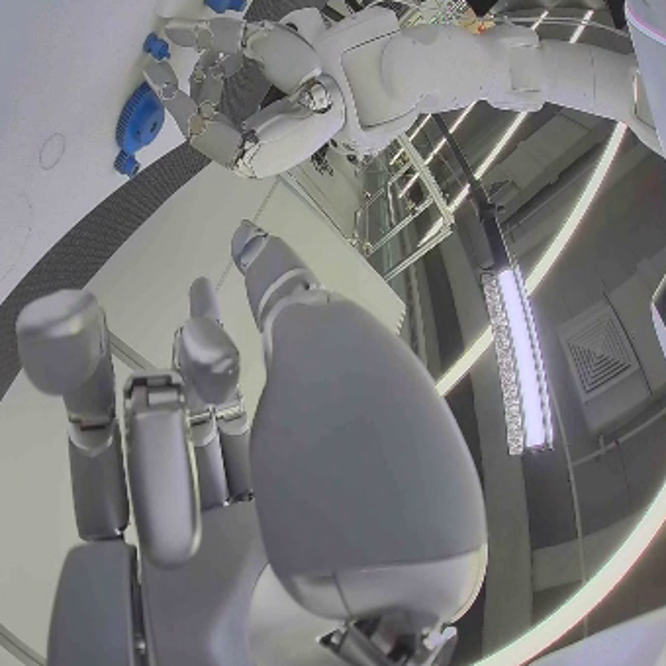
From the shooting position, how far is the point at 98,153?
146 mm

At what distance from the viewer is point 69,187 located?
13.0 centimetres

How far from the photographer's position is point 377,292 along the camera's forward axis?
158.5cm

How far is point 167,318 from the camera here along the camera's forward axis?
0.922 meters

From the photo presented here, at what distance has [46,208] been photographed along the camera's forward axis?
0.113 metres

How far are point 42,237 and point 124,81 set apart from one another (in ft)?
0.411

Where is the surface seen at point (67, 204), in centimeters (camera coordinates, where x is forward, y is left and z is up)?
(13.8, 21.8, 9.3)

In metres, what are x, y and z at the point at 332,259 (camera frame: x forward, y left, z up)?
(1.433, 0.001, 0.320)

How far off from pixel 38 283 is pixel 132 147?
0.143m

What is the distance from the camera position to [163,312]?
0.915 meters

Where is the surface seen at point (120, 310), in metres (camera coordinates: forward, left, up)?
(0.812, 0.826, 0.078)

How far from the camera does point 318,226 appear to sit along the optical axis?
1415 millimetres

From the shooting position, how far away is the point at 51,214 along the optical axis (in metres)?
0.123

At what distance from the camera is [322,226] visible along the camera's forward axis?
1.424 m
